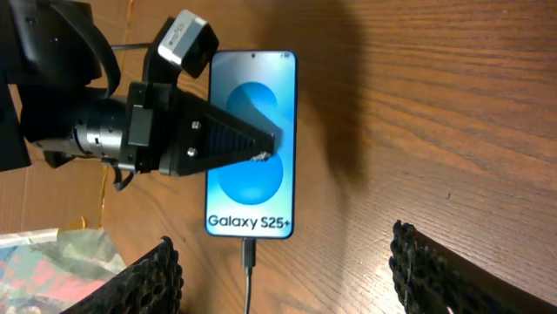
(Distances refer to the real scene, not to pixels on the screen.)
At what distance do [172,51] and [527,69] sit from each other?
0.255 meters

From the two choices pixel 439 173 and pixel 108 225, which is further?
pixel 108 225

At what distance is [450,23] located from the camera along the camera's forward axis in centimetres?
22.8

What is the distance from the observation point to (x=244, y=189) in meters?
0.230

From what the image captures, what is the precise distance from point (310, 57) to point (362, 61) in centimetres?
6.9

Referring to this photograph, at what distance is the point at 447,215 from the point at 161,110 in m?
0.232

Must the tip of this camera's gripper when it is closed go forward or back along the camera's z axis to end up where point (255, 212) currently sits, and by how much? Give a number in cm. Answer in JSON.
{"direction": "forward", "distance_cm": 13.4}

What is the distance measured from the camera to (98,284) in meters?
0.918

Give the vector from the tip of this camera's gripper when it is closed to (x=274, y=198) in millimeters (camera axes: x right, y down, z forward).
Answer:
(-1, -1, 133)

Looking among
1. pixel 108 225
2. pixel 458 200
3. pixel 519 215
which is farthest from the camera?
pixel 108 225

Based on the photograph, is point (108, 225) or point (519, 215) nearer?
point (519, 215)

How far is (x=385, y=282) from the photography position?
0.252 m

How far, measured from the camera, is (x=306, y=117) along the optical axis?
0.325 metres

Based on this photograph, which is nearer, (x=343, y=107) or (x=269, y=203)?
(x=269, y=203)

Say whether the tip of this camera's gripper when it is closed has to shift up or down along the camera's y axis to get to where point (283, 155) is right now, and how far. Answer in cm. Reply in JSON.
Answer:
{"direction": "up", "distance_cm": 3.5}

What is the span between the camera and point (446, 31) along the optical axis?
0.754 feet

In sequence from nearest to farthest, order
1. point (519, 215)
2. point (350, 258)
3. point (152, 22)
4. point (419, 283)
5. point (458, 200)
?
1. point (419, 283)
2. point (519, 215)
3. point (458, 200)
4. point (350, 258)
5. point (152, 22)

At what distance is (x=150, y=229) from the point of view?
60.5 cm

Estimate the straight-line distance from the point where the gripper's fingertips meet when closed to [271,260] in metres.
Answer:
0.274

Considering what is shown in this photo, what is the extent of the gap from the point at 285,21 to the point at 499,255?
323 mm

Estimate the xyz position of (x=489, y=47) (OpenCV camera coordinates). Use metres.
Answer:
(0.160, -0.081, 0.209)

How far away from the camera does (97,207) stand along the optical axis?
84.5 cm

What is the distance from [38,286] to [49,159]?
0.819 meters

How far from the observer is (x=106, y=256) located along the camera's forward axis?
0.909 m

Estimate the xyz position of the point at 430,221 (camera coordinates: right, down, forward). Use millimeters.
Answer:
(127, 54, 230)

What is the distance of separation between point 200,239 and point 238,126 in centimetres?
31.0

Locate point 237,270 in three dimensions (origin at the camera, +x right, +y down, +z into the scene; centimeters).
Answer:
(-5.5, 16.3, 39.9)
